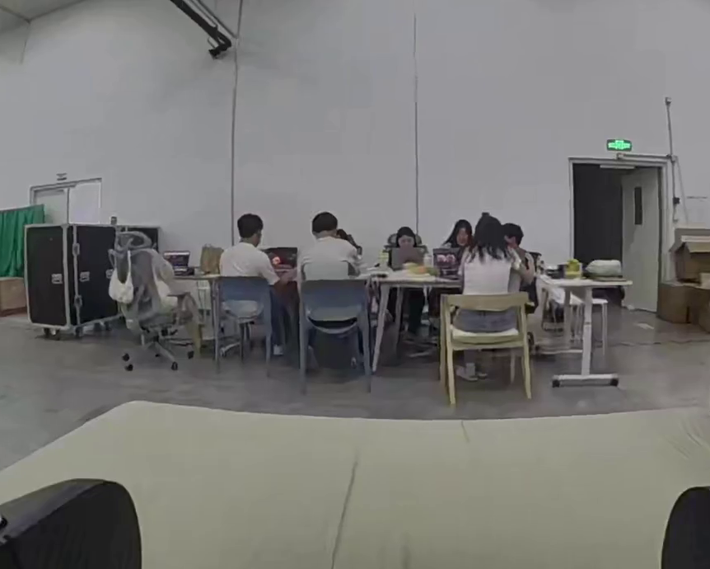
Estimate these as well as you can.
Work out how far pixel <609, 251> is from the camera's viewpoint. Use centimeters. 666 cm
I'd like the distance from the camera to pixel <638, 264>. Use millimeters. 6258 mm
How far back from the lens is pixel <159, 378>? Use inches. 142 in
